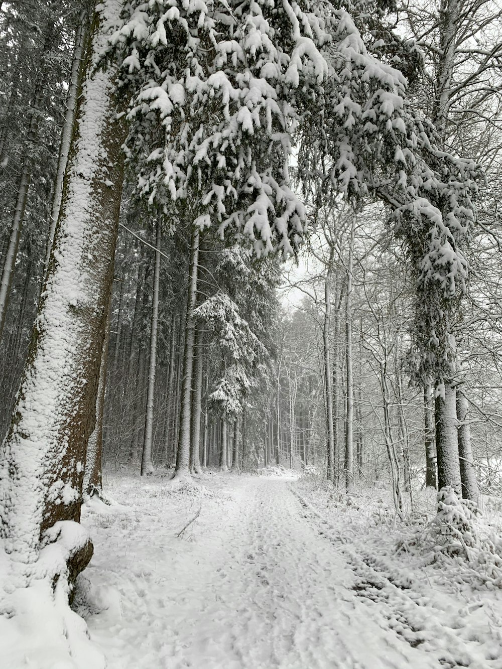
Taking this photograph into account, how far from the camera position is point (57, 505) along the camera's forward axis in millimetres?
2820

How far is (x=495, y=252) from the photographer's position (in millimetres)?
6359

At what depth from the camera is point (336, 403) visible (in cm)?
1722

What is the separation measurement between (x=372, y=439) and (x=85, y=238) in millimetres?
10537

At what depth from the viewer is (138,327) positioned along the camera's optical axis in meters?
18.1

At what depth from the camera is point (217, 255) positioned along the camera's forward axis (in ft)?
49.6

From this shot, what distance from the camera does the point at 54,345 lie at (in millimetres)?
3002

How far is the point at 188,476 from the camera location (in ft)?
37.6

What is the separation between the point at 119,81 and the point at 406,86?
144 inches

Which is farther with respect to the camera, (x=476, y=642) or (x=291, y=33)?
(x=291, y=33)

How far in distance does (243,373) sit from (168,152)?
37.2 ft

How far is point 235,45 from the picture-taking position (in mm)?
3480

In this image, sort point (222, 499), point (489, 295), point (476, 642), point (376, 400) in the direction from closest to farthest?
point (476, 642), point (489, 295), point (222, 499), point (376, 400)

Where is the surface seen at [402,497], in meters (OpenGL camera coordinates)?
(2.87, -3.09, -6.46)

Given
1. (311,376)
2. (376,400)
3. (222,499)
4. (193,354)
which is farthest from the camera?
(311,376)

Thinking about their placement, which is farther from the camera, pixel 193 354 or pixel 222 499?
pixel 193 354

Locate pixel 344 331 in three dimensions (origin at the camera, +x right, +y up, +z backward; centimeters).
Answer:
(359, 12, -1314)

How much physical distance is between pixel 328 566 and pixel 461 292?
3.97 metres

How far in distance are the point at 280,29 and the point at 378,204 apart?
4890 mm

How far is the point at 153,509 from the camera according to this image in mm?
7312

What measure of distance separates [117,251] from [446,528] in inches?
697

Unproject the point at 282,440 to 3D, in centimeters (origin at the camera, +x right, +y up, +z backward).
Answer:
(387, -1314, -4212)

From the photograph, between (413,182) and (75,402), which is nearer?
(75,402)
